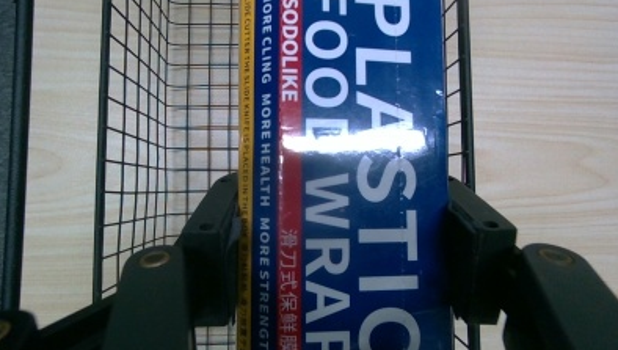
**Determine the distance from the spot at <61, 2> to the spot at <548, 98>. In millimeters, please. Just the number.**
318

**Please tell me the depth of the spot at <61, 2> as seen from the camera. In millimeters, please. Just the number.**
206

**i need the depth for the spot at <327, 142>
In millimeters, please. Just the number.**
68

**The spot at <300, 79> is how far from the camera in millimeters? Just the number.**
68

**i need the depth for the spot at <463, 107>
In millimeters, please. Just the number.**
140

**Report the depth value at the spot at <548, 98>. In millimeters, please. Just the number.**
227

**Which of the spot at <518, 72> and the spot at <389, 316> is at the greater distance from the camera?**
spot at <518, 72>

